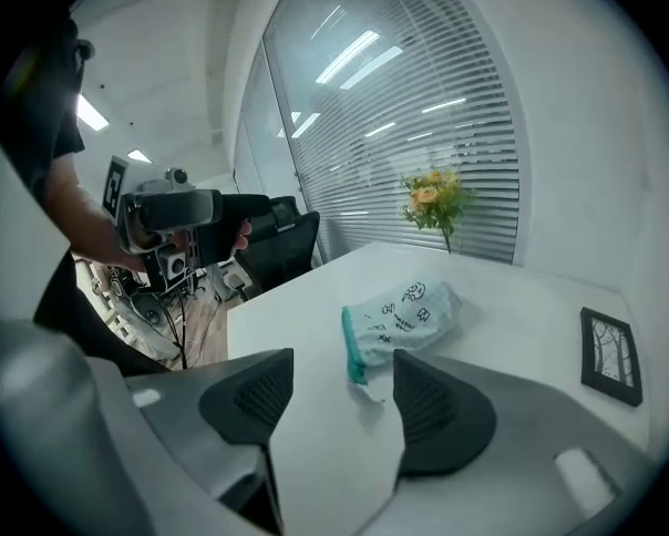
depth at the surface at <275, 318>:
0.392 m.
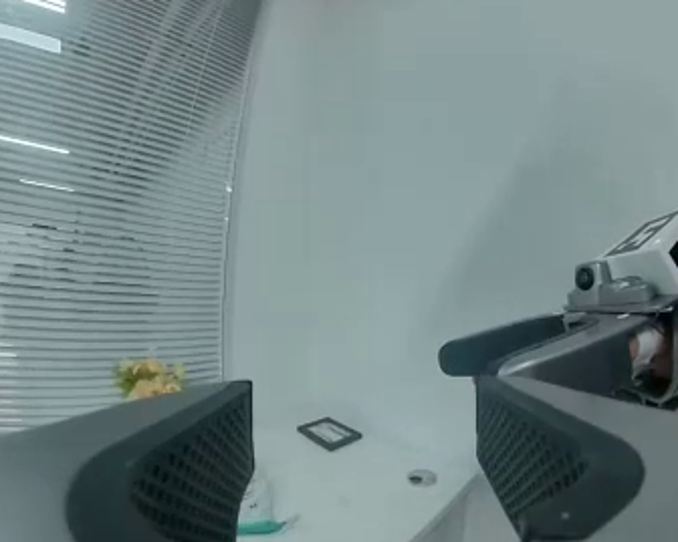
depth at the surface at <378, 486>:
0.648 m.
